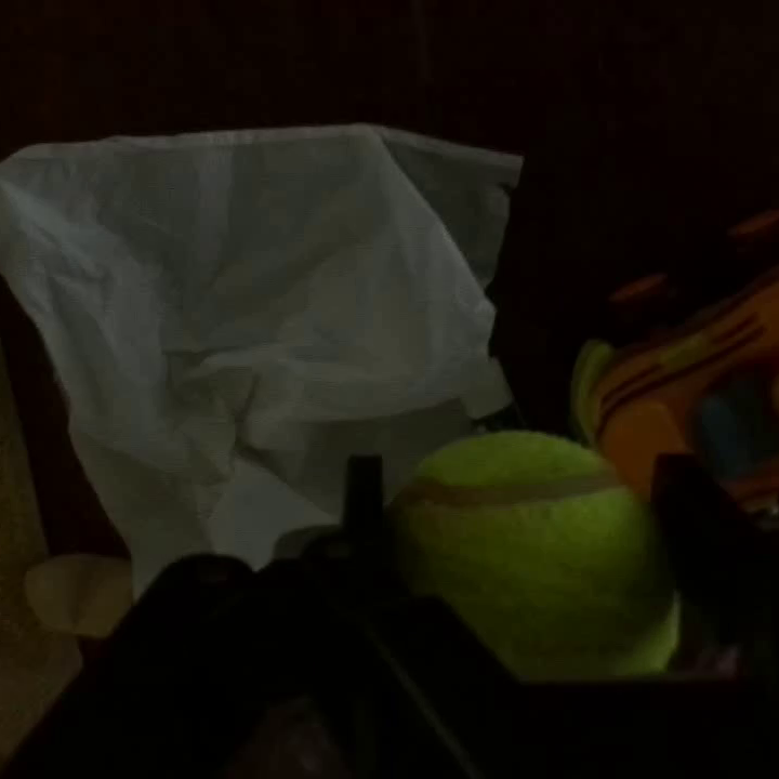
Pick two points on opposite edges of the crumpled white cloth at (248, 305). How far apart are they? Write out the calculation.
True size ≈ 18.1 cm
Edges: (64, 394), (518, 176)
Size in pixels = √((518 - 64)² + (394 - 176)²) = 504 px
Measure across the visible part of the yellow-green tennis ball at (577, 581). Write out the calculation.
True size ≈ 5.8 cm
Edges: (429, 457), (670, 659)
Size in pixels = √((670 - 429)² + (659 - 457)²) = 314 px
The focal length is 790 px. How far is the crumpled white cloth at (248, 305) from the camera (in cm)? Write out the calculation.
Distance = focal length × true size / size in pixels = 790 × 18.1 / 504 = 28.4 cm
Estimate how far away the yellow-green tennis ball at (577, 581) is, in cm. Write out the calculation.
Distance = focal length × true size / size in pixels = 790 × 5.8 / 314 = 14.6 cm
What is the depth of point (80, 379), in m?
0.287
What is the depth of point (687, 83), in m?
0.268
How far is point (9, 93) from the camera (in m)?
0.285
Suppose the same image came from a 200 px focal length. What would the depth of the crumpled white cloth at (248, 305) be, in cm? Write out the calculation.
Distance = focal length × true size / size in pixels = 200 × 18.1 / 504 = 7.2 cm
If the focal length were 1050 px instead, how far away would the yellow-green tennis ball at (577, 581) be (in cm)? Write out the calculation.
Distance = focal length × true size / size in pixels = 1050 × 5.8 / 314 = 19.4 cm
